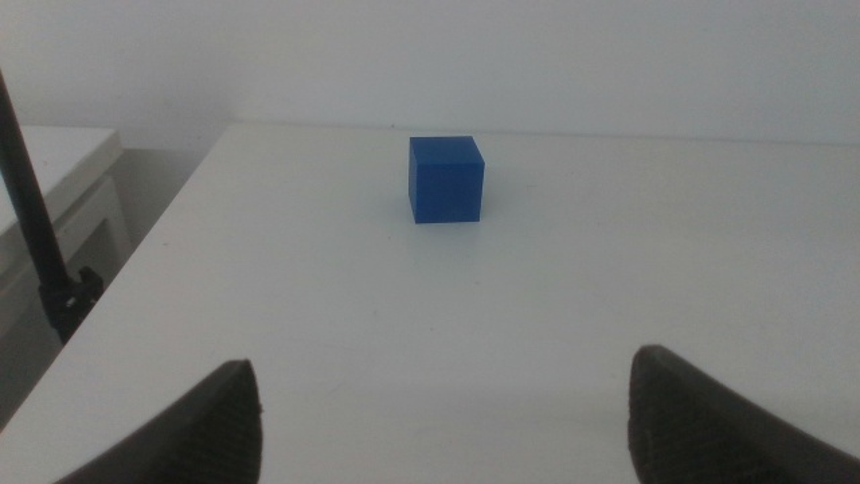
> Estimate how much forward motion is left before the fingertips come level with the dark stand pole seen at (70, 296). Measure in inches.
12.7 inches
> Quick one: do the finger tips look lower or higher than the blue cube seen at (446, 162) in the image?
Lower
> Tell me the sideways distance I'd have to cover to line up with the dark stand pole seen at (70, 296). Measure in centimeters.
Left by 27.8 centimeters
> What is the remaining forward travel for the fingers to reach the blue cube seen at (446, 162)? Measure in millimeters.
334 millimeters
